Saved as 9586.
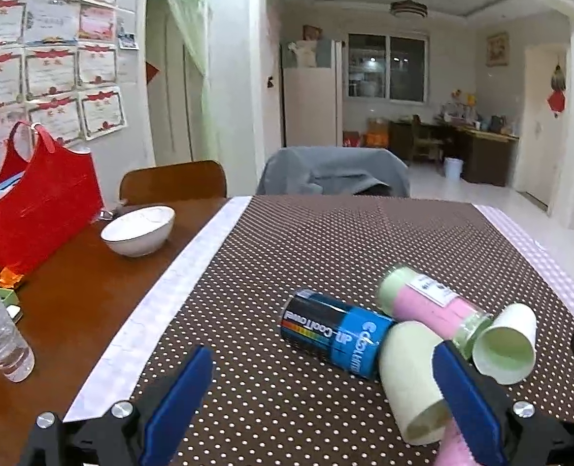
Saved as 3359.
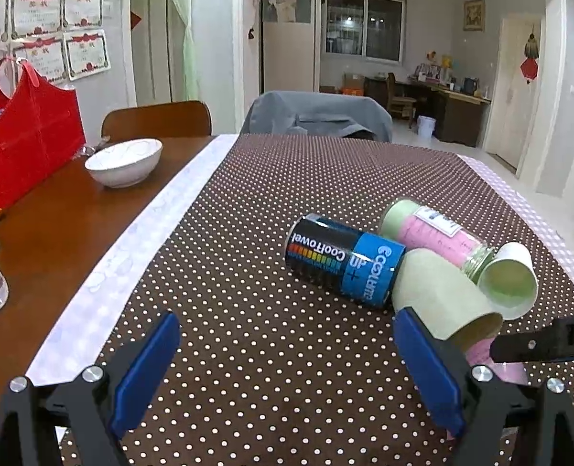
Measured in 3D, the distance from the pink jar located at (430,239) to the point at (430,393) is 244 mm.
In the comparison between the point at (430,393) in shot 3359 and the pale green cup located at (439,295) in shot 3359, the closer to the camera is the point at (430,393) in shot 3359.
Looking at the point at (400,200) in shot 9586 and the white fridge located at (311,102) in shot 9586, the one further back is the white fridge located at (311,102) in shot 9586.
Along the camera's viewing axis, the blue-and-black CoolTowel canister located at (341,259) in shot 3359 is 262 mm out.
